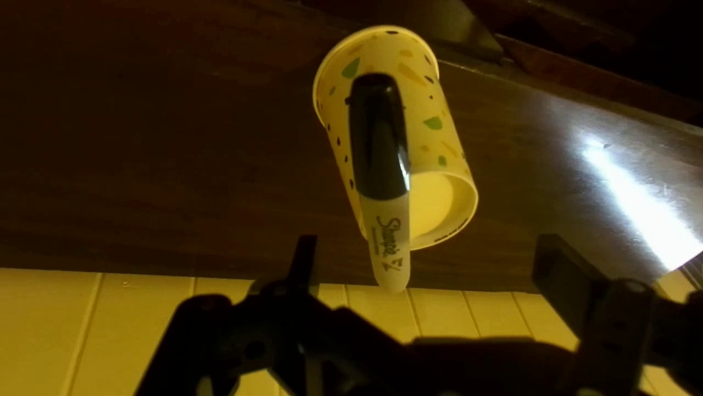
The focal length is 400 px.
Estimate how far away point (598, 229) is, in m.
0.450
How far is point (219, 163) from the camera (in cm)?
29.0
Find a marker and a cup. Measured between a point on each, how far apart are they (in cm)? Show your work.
Marker: at (380, 175), depth ≈ 15.2 cm
Cup: at (419, 129), depth ≈ 19.0 cm
Difference in the image plane ≈ 3.2 cm
Depth difference = 19.0 − 15.2 = 3.8 cm
Distance = √(difference in the image plane² + depth difference²) = √(3.2² + 3.8²) = 5.0 cm
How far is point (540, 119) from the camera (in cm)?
31.4
